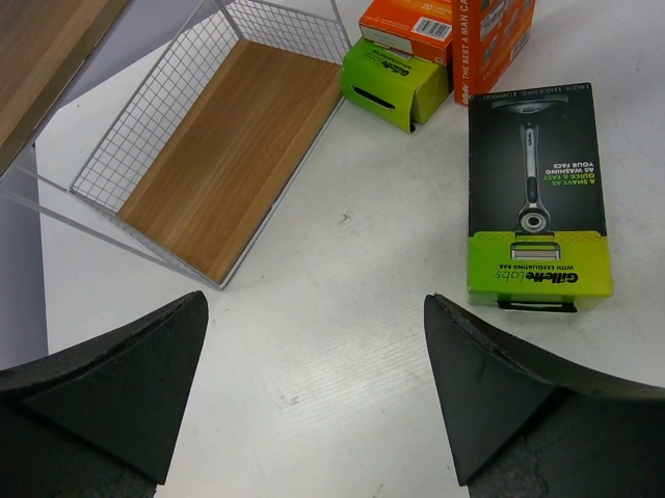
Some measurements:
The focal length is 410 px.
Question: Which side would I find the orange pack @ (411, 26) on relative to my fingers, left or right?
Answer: right

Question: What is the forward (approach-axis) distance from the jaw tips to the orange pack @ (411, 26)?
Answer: 0.323 meters

